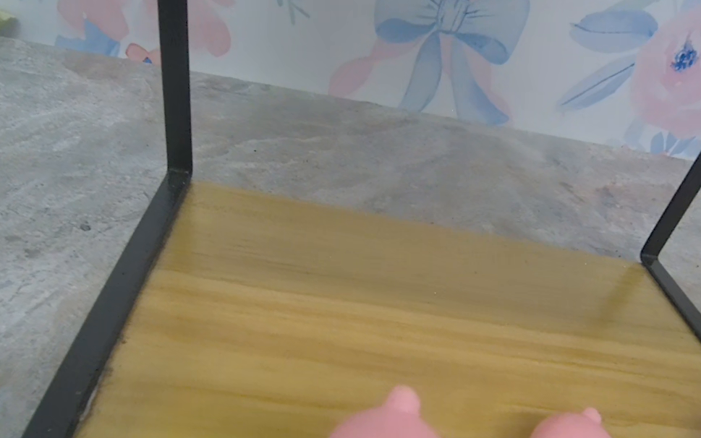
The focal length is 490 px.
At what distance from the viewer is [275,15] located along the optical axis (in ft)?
1.47

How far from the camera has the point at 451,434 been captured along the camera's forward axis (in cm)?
16.7

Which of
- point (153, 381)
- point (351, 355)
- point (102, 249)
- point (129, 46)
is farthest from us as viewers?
point (129, 46)

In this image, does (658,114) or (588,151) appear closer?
(588,151)

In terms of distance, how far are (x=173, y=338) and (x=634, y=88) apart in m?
0.52

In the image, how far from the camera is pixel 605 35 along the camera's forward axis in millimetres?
486

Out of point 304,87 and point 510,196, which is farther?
point 304,87

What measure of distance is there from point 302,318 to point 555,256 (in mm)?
164

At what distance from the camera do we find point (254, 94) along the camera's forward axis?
0.42 meters

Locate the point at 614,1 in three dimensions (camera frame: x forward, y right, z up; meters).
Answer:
(0.473, 0.247, 0.187)

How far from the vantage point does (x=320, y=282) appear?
0.723 ft

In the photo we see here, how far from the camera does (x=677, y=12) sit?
48.4 cm

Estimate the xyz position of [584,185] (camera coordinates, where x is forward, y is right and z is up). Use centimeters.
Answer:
(40.8, 19.6, 2.4)

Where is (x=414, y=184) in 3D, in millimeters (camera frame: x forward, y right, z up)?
(345, 45, 20)

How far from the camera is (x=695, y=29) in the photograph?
0.49 m

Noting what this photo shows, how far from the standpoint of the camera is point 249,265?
0.725 ft

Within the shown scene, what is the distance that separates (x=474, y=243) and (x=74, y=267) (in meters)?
0.20

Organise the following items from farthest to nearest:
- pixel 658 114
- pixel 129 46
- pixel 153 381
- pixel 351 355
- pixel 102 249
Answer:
pixel 658 114, pixel 129 46, pixel 102 249, pixel 351 355, pixel 153 381

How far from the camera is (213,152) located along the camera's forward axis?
0.33 m

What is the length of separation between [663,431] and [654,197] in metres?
0.29

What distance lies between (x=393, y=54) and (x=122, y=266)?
34.2 centimetres

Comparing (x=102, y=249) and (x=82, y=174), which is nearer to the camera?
(x=102, y=249)

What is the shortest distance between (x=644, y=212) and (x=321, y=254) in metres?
0.29
